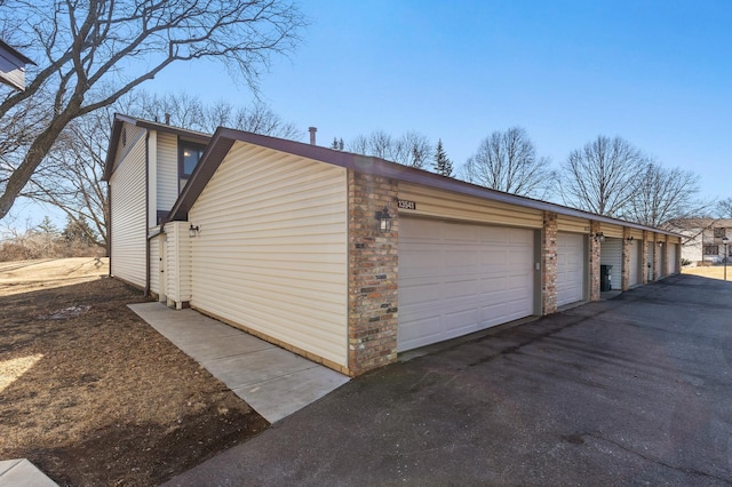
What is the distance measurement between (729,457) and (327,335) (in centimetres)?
399

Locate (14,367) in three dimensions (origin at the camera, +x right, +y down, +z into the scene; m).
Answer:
(-5.00, 1.76, 4.81)

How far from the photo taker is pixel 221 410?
11.7ft

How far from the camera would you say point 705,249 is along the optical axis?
44375 millimetres

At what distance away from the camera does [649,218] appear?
32.7 metres

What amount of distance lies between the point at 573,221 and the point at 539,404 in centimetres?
742

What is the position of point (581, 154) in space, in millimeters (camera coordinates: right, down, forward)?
(21180, -8708, 33281)

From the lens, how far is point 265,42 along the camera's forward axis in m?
10.8

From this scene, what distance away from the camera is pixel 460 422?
10.6 feet

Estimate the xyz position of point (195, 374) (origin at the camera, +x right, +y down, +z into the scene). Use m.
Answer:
(-2.30, 1.76, 4.55)

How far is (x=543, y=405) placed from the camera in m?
3.59

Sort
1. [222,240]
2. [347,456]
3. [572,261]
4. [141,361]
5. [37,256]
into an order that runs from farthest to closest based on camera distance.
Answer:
[37,256] > [572,261] > [222,240] > [141,361] > [347,456]

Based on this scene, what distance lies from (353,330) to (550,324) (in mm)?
5158

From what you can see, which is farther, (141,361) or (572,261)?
(572,261)

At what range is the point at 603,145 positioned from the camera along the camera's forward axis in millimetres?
32281

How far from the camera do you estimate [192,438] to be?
307 centimetres

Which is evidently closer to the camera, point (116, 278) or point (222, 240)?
point (222, 240)

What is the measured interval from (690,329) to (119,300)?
48.3 ft

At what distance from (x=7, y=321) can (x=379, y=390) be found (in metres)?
9.22

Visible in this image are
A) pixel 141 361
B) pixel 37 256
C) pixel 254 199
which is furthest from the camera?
pixel 37 256

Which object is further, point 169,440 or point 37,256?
point 37,256

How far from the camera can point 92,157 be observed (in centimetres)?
2167

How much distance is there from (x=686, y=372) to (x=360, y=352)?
4.39 m
